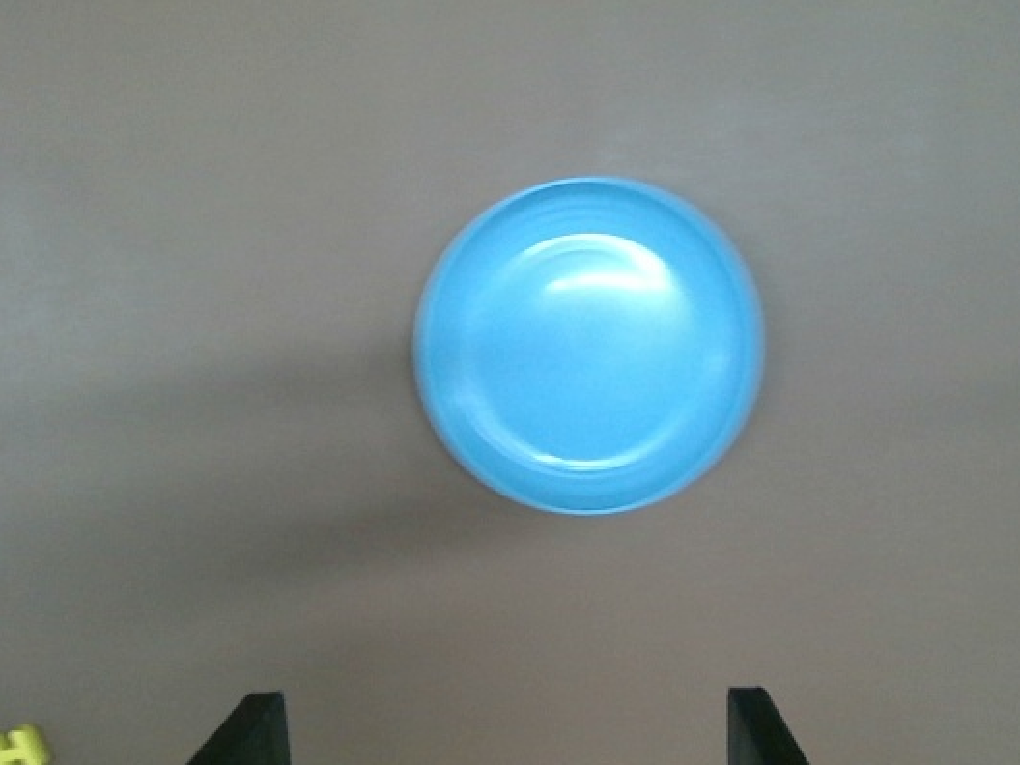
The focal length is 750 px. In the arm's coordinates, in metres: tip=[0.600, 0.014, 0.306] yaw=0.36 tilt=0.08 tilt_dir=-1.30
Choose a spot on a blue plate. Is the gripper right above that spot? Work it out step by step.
Blue plate: at (590, 337)
Going straight down, the gripper lands at: (539, 430)
Gap right in the image ≈ 0.031 m
Gap up in the image ≈ 0.057 m
Image right, in the arm's axes = (cos(yaw), sin(yaw)) = (cos(0.36), sin(0.36)) = (0.936, 0.352)
Image up, in the arm's axes = (-sin(yaw), cos(yaw)) = (-0.352, 0.936)
Move = gap right × image right + gap up × image up = 0.031 × (0.936, 0.352) + 0.057 × (-0.352, 0.936) = (0.009, 0.064) m
Goal = tip + move = (0.600, 0.014) + (0.009, 0.064) = (0.609, 0.078) m
Length of the move = √(0.009² + 0.064²) = 0.065 m
Lined up (within 0.02 m)? 0.065 ≥ 0.02, so no
